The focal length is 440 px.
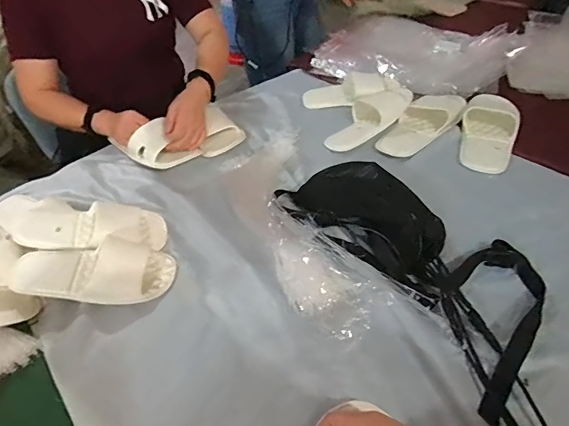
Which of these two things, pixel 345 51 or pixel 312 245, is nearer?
pixel 312 245

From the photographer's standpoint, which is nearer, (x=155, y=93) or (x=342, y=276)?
(x=342, y=276)

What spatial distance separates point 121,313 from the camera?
65.2 centimetres

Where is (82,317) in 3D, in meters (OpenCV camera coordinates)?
(-0.299, 0.155, 0.650)

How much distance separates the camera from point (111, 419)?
508 millimetres

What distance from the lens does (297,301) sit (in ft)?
2.04

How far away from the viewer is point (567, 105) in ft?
3.17

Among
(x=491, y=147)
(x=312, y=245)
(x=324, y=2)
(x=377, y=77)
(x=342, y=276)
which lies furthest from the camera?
(x=324, y=2)

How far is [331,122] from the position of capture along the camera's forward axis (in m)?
1.03

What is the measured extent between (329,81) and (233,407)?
90.5cm

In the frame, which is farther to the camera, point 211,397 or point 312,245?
point 312,245

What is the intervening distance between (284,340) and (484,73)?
0.83 m

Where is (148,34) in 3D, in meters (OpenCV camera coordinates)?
(-0.335, -0.440, 1.080)

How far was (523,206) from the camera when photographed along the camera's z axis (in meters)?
0.75

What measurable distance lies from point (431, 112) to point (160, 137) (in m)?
0.58

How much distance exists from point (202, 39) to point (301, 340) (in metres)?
0.83

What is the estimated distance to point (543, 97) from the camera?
1.00 metres

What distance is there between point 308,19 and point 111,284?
110.8cm

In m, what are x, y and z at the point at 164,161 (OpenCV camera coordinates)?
(-0.251, -0.107, 0.914)

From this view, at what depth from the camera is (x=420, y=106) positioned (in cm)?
96.6

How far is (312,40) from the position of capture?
1.44m

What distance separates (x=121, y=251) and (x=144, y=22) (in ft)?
2.16

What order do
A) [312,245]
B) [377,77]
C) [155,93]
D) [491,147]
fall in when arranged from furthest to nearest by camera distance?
[155,93] > [377,77] > [491,147] > [312,245]
